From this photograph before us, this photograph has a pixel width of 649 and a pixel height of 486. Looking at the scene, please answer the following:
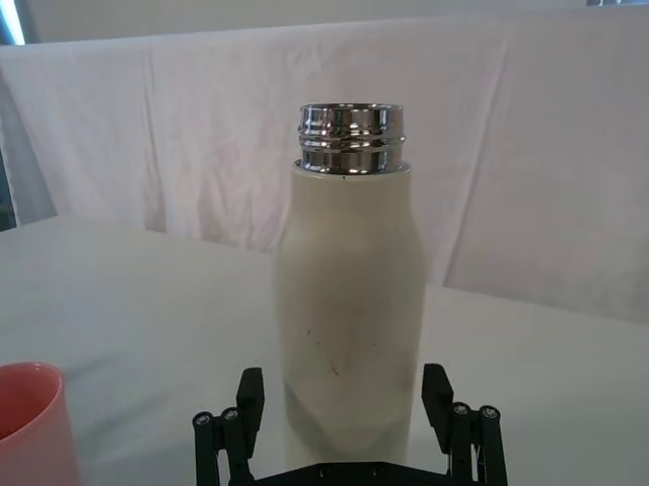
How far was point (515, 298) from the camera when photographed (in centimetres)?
51.4

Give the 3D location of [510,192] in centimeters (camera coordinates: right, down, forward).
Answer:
(21.8, -6.8, 47.4)

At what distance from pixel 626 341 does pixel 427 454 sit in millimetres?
255

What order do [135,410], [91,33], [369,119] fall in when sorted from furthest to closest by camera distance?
[91,33] > [135,410] > [369,119]

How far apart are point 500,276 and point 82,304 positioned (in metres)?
0.512

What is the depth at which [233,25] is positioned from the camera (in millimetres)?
811

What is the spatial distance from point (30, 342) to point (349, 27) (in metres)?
0.502

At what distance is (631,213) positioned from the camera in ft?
1.419

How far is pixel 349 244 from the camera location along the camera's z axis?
5.68 inches

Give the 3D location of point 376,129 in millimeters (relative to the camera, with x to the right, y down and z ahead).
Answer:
(17, -43, 141)

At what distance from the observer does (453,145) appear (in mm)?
482

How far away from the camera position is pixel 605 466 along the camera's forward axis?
0.259 metres

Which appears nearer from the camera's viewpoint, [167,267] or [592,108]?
[592,108]

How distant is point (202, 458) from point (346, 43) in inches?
19.50

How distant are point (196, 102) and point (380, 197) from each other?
1.880 ft

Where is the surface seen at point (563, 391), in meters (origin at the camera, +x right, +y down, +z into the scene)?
(0.192, 0.116, 0.323)

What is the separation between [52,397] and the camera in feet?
0.743

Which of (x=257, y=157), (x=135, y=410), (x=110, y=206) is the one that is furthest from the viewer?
(x=110, y=206)

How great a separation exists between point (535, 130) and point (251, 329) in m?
0.379

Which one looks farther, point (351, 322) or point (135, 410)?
point (135, 410)

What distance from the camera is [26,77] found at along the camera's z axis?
75.7cm

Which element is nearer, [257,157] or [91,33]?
[257,157]

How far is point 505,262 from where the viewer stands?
1.656 ft
